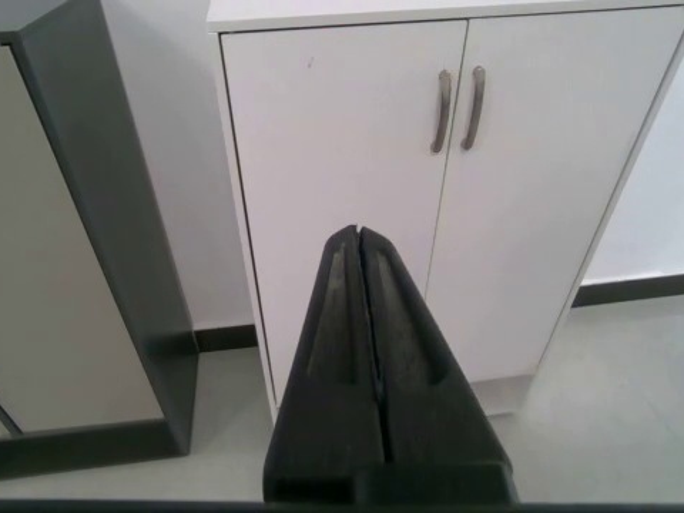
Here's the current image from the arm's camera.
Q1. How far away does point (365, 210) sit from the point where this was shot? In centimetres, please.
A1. Depth: 54.7 centimetres.

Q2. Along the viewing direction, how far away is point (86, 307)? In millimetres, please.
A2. Roughly 567 millimetres.

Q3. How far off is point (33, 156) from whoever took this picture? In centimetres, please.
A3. It's 44.1 centimetres away.

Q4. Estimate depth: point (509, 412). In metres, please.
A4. Roughly 0.890 metres.

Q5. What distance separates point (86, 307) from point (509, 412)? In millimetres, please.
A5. Around 756 millimetres, point to point.

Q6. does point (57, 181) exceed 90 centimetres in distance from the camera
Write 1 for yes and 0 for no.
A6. 0

